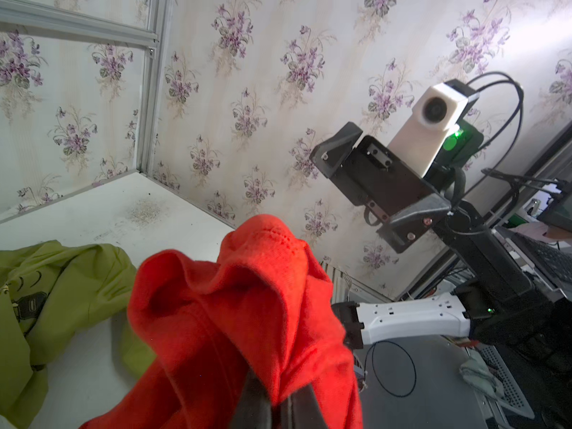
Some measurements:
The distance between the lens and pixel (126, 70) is 66 cm.
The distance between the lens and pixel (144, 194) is 74 cm.
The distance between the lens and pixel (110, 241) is 57 cm.
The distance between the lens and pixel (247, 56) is 66 cm.
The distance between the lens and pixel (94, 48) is 56 cm.
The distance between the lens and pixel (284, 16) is 61 cm.
